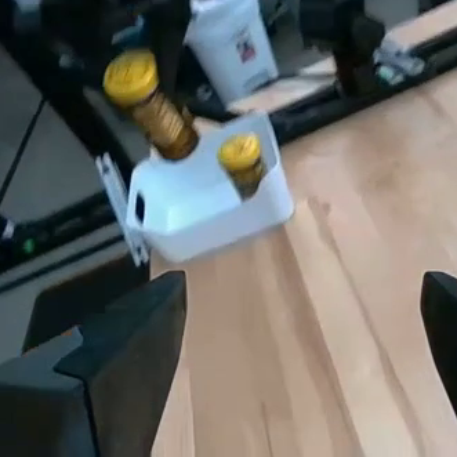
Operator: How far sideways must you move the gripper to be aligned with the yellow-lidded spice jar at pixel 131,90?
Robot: Left: 11.8 cm.
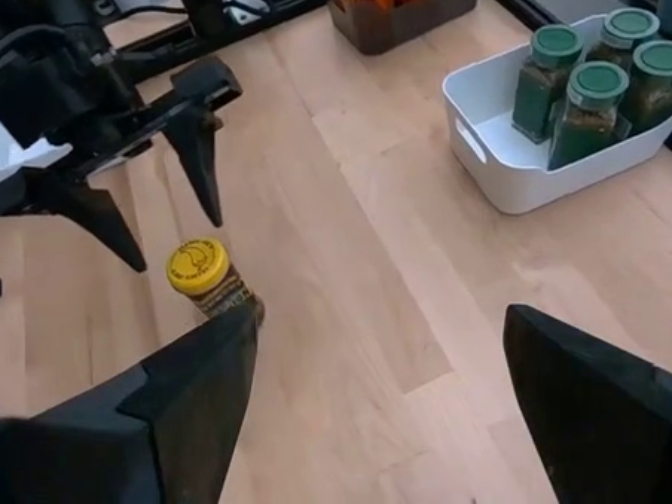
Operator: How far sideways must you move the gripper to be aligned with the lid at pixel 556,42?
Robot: Right: 18.7 cm.
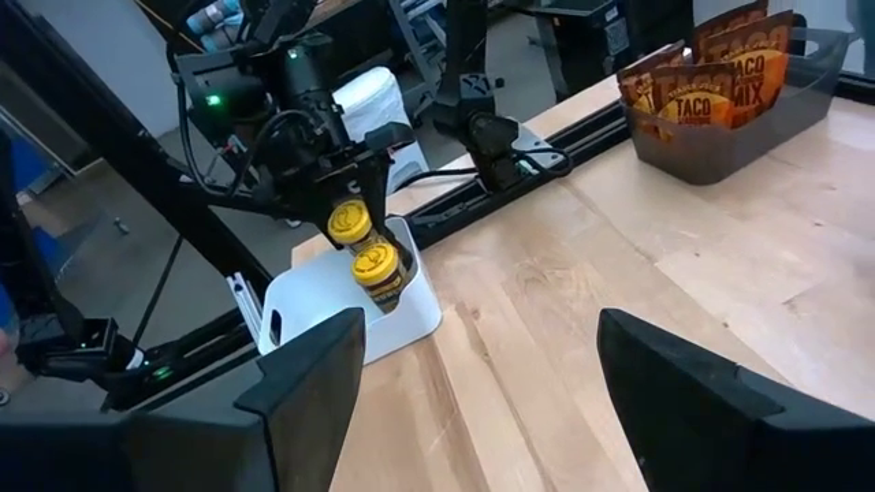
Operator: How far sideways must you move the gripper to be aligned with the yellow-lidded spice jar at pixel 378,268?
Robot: Left: 7.2 cm.
